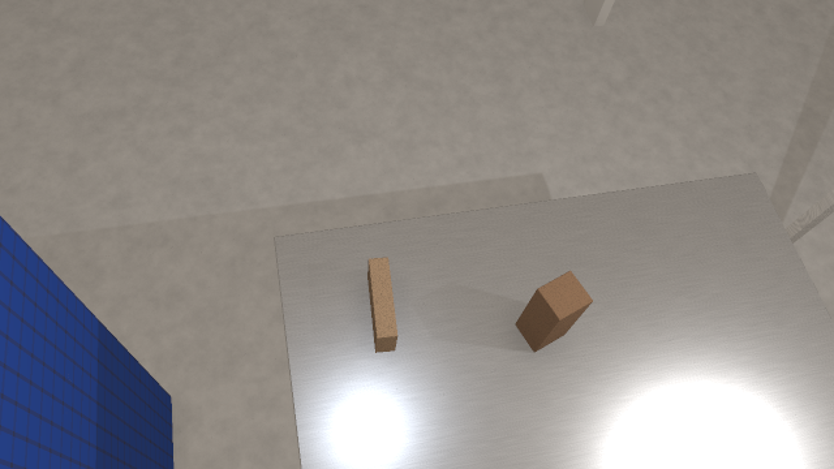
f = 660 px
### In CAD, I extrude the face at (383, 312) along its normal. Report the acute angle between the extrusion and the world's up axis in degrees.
0°

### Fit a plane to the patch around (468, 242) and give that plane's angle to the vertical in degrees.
90°

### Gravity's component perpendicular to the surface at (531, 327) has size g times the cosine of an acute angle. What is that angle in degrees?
90°

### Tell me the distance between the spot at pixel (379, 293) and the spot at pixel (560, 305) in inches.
10 inches

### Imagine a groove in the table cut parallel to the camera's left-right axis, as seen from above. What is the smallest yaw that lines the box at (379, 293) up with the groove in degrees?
83°

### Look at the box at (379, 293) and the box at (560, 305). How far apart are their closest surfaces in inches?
8 inches

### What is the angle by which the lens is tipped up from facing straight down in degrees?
28°

